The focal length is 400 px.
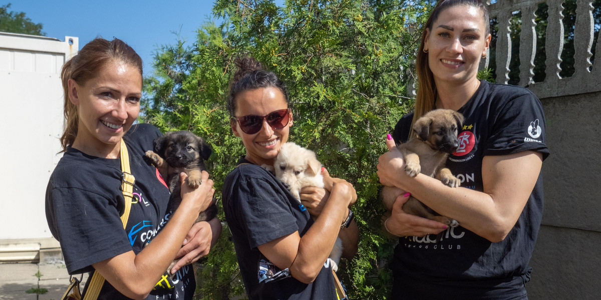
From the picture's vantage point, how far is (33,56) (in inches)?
348

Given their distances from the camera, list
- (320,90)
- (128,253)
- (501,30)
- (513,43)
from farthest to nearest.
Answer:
(513,43), (501,30), (320,90), (128,253)

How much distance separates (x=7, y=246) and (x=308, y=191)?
846 cm

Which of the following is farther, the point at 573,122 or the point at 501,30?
the point at 501,30

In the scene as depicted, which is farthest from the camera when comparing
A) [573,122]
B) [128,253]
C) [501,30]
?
[501,30]

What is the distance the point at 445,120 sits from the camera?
8.62 feet

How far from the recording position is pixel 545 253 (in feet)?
15.0

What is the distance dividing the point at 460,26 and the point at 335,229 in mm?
1445

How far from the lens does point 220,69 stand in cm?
406

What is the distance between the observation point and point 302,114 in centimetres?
365

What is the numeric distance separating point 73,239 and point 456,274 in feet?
6.52

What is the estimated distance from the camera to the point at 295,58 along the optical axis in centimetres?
359

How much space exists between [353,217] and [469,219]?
3.89 feet

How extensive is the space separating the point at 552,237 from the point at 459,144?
2947 mm

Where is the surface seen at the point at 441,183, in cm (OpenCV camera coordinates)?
(82, 19, 234)

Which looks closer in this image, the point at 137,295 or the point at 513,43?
the point at 137,295

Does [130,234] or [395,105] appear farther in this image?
[395,105]

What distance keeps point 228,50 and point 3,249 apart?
757cm

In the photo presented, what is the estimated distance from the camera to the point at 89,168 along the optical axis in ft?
7.00

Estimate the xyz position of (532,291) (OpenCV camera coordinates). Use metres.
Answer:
(2.70, 1.65, 4.69)

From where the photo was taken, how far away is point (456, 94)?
8.48 ft

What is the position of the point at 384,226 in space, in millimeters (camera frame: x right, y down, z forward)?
(666, 607, 3182)

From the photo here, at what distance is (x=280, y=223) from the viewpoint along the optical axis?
2088mm
